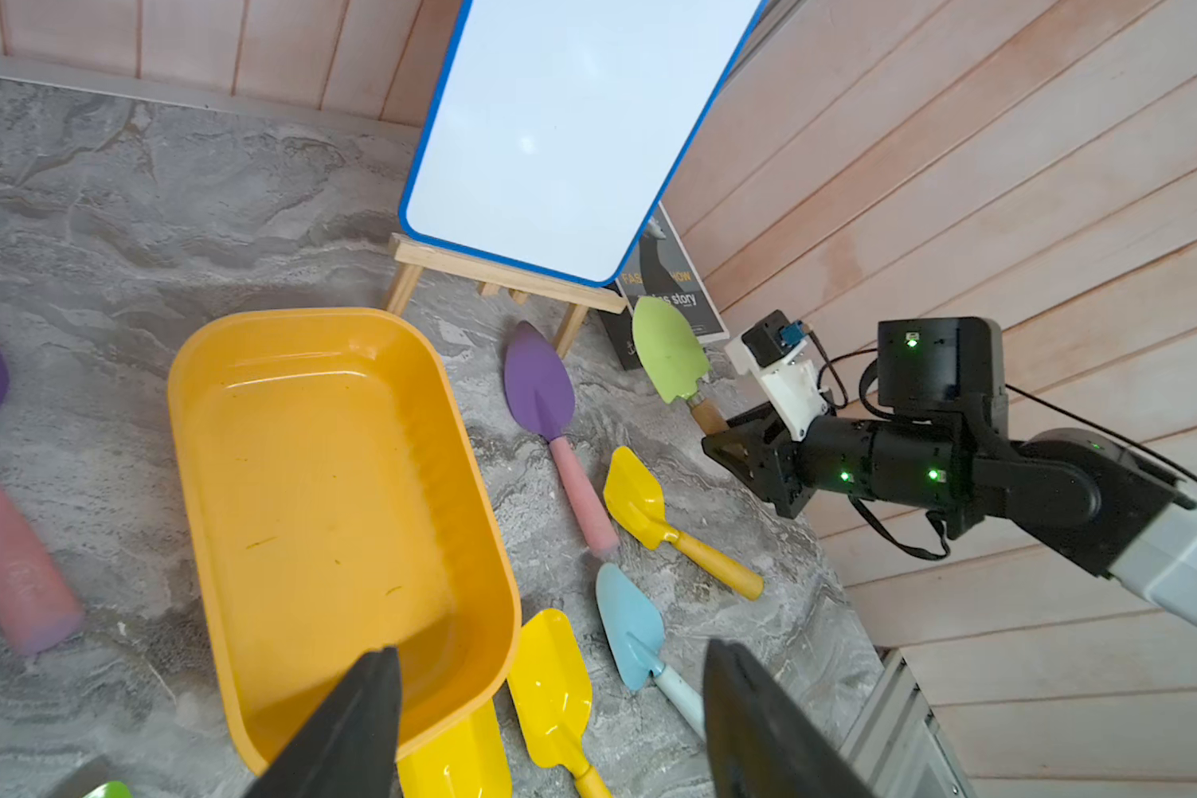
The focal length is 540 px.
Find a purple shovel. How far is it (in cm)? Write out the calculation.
Location: (537, 383)
Edges: (518, 325), (581, 530)
Span in pixels = √((581 − 518)² + (530 − 325)²) = 214 px
Physical span ≈ 18.6 cm
Distance from the camera = focal length × physical span ÷ span in pixels = 540 × 18.6 ÷ 214 = 46.9 cm
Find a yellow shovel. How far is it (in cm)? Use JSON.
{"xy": [547, 678], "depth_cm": 38.4}
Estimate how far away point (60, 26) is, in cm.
38.0
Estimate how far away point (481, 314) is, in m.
0.514
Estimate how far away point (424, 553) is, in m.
0.377
